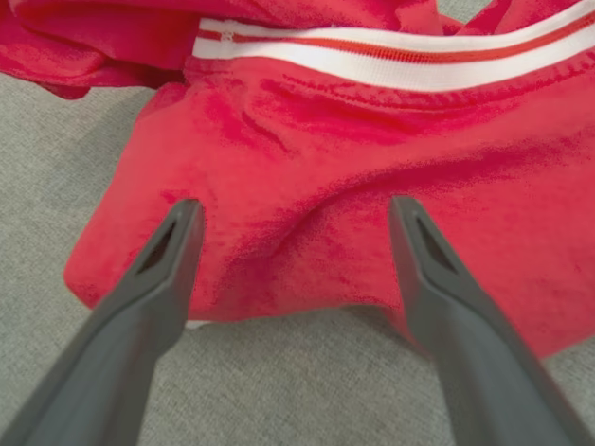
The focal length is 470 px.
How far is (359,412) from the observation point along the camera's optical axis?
163 mm

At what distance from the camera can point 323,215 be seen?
13.5 cm

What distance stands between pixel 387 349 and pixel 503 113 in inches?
3.48

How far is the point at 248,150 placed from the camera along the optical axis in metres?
0.14

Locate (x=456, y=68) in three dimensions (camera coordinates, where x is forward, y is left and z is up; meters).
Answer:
(0.140, -0.048, 0.047)

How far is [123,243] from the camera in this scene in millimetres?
136

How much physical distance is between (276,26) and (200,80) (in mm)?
40

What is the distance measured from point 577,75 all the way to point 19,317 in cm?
23.1

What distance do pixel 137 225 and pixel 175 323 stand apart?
0.193 ft

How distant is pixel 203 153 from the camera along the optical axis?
5.72 inches

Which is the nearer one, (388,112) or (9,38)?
(388,112)

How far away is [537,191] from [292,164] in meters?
0.07

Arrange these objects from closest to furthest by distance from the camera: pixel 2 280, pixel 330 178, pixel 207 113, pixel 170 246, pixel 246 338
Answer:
pixel 170 246, pixel 330 178, pixel 207 113, pixel 246 338, pixel 2 280

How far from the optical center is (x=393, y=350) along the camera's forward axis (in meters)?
0.17

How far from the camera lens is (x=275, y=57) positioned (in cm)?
14.7

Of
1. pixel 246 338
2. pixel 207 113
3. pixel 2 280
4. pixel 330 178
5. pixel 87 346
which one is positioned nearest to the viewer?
pixel 87 346

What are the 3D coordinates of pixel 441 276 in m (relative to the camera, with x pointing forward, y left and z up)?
(0.084, -0.025, -0.009)

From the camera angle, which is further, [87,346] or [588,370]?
[588,370]

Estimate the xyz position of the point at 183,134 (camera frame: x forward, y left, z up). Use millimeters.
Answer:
(155, 39, 30)

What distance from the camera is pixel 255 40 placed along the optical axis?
0.16 metres

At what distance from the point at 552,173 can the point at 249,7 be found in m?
0.10

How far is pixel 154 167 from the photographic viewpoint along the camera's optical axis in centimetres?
14.8
